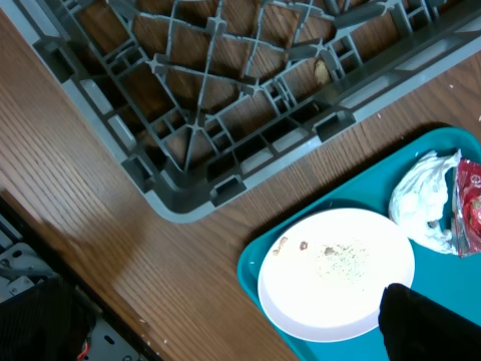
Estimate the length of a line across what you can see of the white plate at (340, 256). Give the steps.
True size ≈ 18.5 cm
Edges: (286, 332), (382, 216)
Size in the image = √((382 − 286)² + (332 − 216)²) = 151 px
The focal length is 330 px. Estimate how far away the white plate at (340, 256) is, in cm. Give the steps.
Distance from the camera = focal length × true size / size in the image = 330 × 18.5 / 151 = 40.4 cm
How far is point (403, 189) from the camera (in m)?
0.348
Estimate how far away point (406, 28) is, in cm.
30.1
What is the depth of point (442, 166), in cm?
34.2
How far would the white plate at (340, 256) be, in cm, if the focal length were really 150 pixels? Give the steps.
Distance from the camera = focal length × true size / size in the image = 150 × 18.5 / 151 = 18.4 cm
